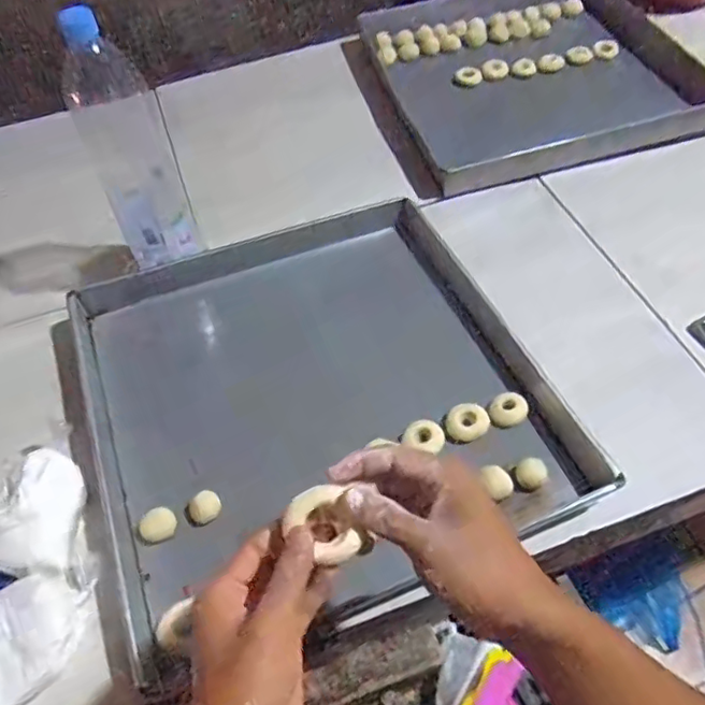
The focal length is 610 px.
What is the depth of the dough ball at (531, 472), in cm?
60.3
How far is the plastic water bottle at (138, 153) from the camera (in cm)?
66.7
